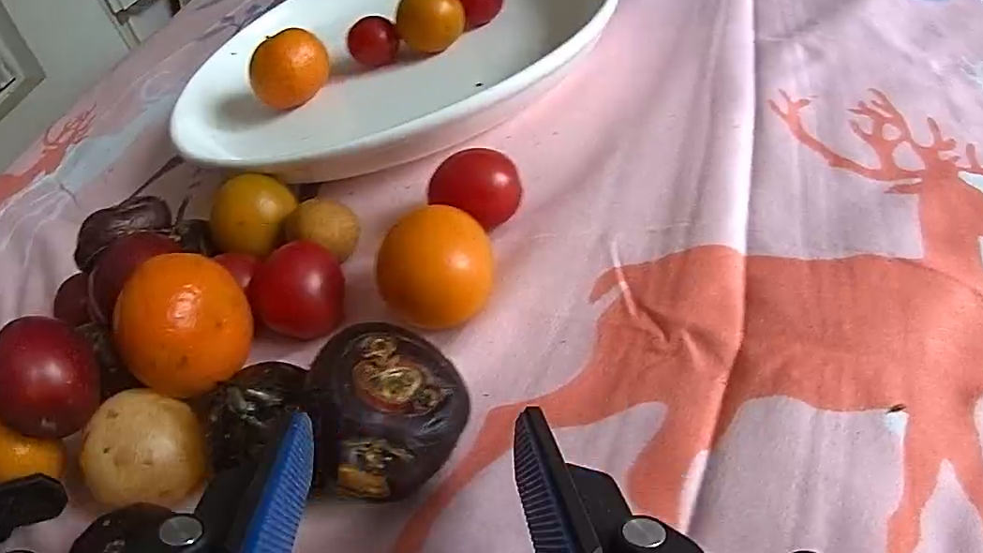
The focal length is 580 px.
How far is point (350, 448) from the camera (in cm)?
13.1
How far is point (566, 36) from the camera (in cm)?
26.6
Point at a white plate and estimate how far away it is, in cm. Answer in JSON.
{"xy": [564, 4], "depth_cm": 28.7}
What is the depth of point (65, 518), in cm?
16.2
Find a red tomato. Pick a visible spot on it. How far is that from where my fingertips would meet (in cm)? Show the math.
Where the fingertips would meet: at (421, 436), depth ≈ 12.9 cm
Red tomato: at (476, 182), depth ≈ 19.4 cm
Forward = object depth − fingertip depth = 19.4 − 12.9 = 6.5 cm
Right of the fingertips ≈ 1.9 cm
Down from the fingertips ≈ -6.9 cm
Straight-line distance = √(forward² + right² + down²) = √(6.5² + 1.9² + (-6.9)²) = 9.7 cm
